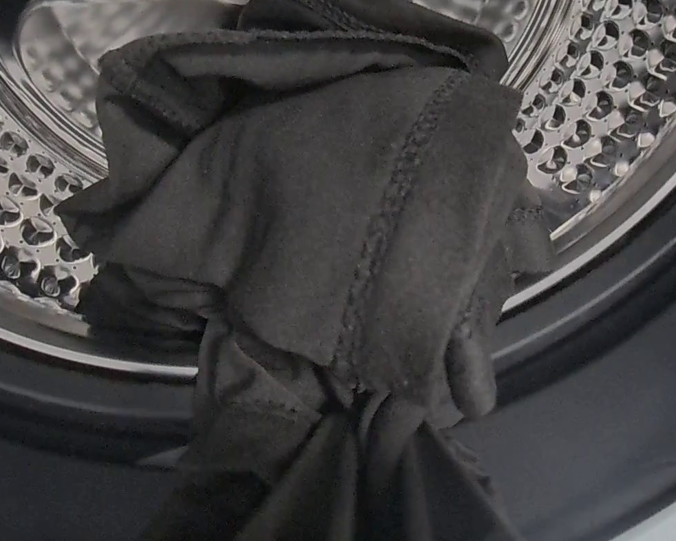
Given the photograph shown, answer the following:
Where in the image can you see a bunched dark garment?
(328,203)

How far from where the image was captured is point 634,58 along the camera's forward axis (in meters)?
0.16

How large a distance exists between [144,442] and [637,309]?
148 mm

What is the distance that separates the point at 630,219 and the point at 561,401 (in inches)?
2.55

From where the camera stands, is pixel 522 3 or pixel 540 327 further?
pixel 522 3

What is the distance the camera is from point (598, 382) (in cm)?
8.5

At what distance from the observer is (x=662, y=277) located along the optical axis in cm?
8.4

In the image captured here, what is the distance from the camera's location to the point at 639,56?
160mm

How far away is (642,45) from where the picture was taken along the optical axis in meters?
0.15

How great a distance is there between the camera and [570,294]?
10.1 cm

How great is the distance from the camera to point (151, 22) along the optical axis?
0.19 meters

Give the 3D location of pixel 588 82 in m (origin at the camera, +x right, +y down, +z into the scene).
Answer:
(0.184, -0.135, 0.202)

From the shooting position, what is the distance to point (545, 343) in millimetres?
99

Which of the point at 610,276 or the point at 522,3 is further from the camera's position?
the point at 522,3

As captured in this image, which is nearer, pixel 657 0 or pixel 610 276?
pixel 610 276

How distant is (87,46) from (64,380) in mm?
234

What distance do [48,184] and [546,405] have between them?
288 millimetres

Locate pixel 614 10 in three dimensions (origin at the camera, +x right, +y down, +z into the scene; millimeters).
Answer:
(195, -180, 167)
